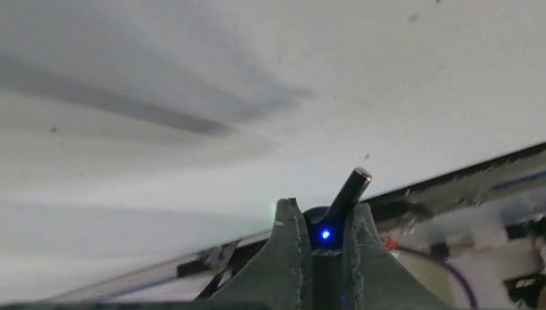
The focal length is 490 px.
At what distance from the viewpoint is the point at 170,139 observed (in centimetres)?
14.4

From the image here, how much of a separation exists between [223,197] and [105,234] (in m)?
0.068

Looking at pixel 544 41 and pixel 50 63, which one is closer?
pixel 50 63

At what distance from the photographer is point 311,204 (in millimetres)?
289

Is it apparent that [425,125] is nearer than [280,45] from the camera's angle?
No

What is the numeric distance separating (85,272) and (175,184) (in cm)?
21.1

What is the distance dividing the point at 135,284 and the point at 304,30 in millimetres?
383

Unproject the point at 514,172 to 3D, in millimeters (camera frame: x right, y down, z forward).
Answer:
(151, 11, 289)

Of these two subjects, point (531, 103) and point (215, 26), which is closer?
point (215, 26)

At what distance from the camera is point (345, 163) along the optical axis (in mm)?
208

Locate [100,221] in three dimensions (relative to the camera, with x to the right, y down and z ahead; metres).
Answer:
(-0.074, 0.029, 0.225)

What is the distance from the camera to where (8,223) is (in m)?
0.198

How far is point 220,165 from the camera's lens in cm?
17.8

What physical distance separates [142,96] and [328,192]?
0.163 m

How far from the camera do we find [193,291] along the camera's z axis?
0.434m

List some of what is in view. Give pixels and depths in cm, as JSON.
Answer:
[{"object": "glossy black earbud", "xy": [339, 211], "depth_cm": 12.1}]

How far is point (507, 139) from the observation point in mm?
228

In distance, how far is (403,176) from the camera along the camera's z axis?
0.866 ft
